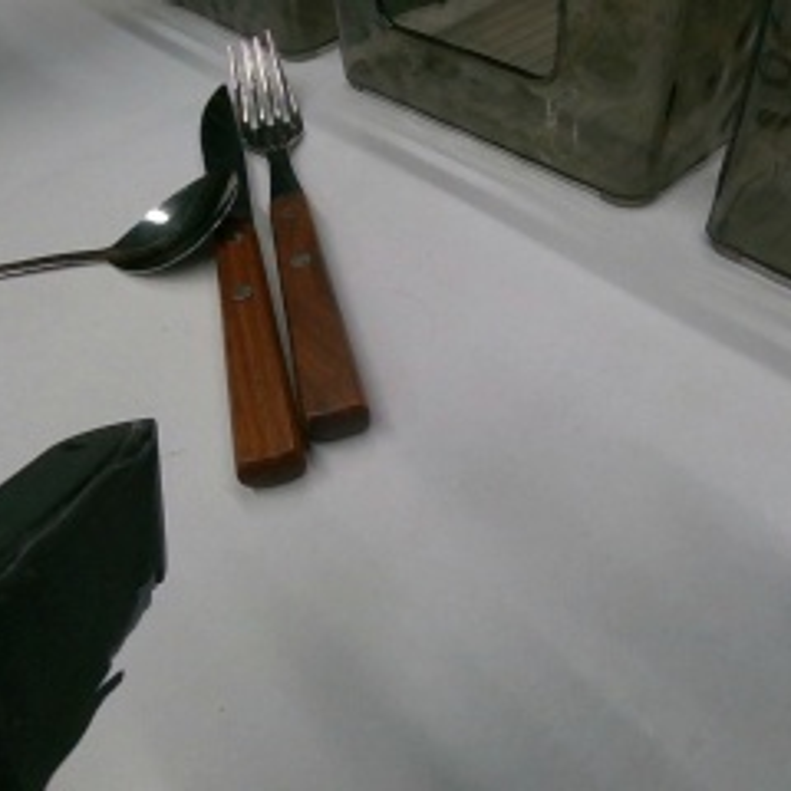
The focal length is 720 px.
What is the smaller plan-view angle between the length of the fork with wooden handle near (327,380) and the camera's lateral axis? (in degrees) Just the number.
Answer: 76
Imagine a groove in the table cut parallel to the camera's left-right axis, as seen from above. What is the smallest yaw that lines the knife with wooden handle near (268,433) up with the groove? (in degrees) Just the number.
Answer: 76
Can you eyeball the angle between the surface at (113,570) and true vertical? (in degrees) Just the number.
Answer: 0
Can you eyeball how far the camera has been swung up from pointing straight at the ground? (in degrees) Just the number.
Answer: 42
